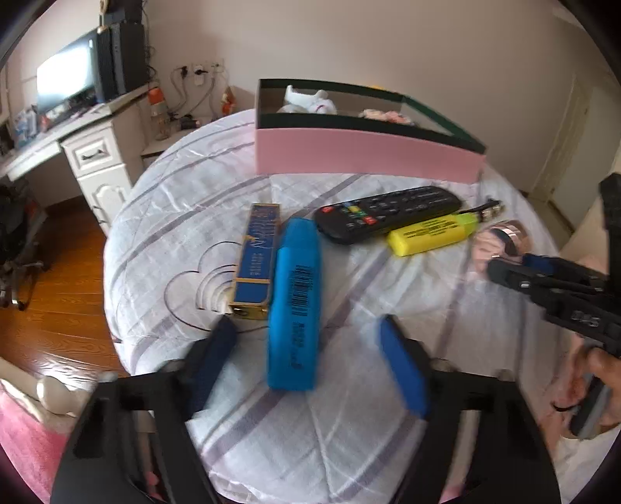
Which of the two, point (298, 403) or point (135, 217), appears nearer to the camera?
point (298, 403)

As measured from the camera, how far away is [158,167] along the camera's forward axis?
21.4 cm

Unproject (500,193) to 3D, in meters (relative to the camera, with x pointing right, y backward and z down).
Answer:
(0.289, -0.256, -0.091)

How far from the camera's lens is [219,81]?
0.949 m

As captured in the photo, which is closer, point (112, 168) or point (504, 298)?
point (504, 298)

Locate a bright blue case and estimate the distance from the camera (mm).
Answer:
[295, 302], 113 mm

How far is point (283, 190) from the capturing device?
19.5 cm

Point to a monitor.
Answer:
[70, 81]

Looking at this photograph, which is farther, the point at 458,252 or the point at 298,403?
the point at 458,252

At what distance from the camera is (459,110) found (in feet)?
4.014

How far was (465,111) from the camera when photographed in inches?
48.12

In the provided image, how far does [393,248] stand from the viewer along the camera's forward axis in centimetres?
15.9

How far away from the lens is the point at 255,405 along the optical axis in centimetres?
8.9

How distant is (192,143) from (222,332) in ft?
0.828

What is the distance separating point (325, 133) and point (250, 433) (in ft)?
0.719

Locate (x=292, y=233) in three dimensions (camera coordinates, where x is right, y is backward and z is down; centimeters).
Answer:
(-0.7, -14.2, -1.2)

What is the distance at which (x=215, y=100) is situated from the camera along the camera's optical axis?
40.53 inches

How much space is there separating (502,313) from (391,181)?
162 millimetres
